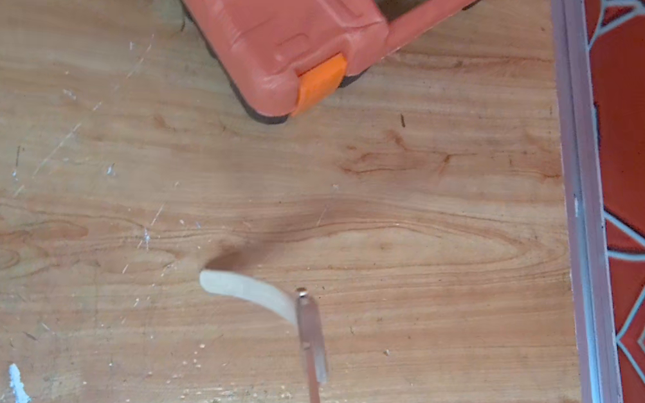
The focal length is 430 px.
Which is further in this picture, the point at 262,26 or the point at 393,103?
the point at 393,103

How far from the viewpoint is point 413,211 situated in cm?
31.1

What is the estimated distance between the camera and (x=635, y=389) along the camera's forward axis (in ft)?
1.192

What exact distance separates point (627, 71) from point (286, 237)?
1.108ft

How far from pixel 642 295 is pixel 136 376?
1.330 feet

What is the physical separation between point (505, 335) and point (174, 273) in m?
0.235

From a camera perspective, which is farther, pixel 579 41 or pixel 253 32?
pixel 579 41

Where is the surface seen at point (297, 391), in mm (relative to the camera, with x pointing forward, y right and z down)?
(265, -16, 114)

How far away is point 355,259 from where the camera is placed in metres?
0.294

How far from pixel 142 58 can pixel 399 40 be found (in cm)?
16.4

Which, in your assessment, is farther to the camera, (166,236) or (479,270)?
(479,270)

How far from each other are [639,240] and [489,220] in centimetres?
15.8

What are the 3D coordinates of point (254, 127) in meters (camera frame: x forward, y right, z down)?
(0.296, -0.045, -0.044)

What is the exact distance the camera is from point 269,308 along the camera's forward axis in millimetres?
273

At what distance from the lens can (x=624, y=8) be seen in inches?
15.91

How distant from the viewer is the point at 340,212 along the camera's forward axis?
29.8 centimetres

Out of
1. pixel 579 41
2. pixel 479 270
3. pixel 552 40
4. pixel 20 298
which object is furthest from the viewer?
pixel 579 41

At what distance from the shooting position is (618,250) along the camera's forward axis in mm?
390

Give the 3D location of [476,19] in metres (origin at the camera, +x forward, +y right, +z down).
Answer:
(0.359, 0.121, -0.130)

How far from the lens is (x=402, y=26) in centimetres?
28.9

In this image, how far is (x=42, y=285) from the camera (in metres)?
0.245

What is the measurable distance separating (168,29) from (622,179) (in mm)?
390

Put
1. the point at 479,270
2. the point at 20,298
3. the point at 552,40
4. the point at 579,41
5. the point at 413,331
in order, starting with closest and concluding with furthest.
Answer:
1. the point at 20,298
2. the point at 413,331
3. the point at 479,270
4. the point at 552,40
5. the point at 579,41
